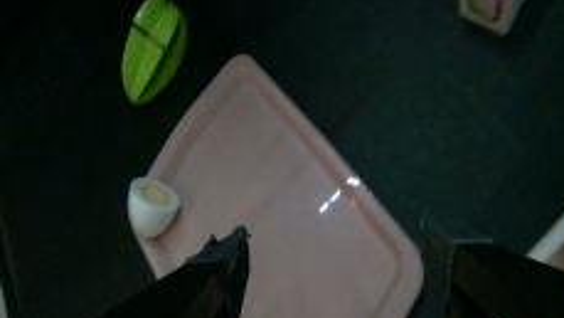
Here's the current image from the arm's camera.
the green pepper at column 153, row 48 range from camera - 0.35 metres
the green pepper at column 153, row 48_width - 0.05 metres
